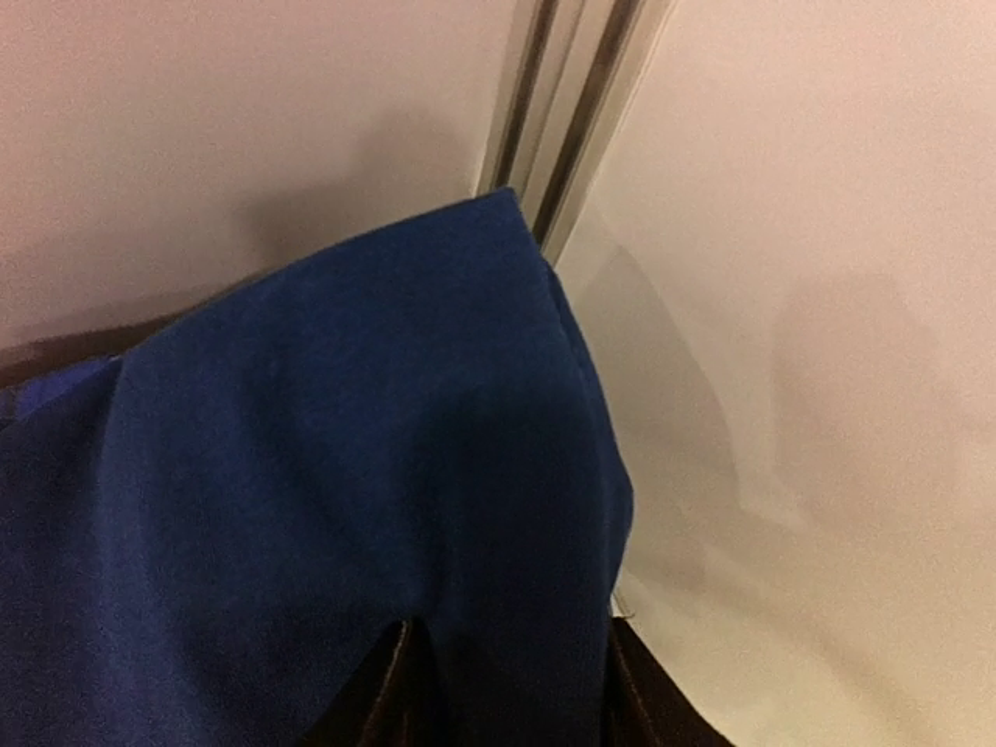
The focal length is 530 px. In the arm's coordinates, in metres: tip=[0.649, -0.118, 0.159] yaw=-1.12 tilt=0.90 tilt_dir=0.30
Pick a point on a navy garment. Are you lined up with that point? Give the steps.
Navy garment: at (364, 444)
Spot straight below the gripper: (506, 644)
Offset right in the image ~ -0.028 m
Offset up in the image ~ 0.036 m
Image right, in the arm's axes = (cos(yaw), sin(yaw)) = (cos(-1.12), sin(-1.12)) = (0.436, -0.900)
Image up, in the arm's axes = (-sin(yaw), cos(yaw)) = (0.900, 0.436)
Move = offset right * image right + offset up * image up = -0.028 * (0.436, -0.900) + 0.036 * (0.900, 0.436) = (0.020, 0.041) m
New position = tip + move = (0.649, -0.118) + (0.020, 0.041) = (0.669, -0.077) m
Length of the move = sqrt(0.020**2 + 0.041**2) = 0.046 m
Lined up (within 0.02 m)? 0.046 >= 0.02, so no
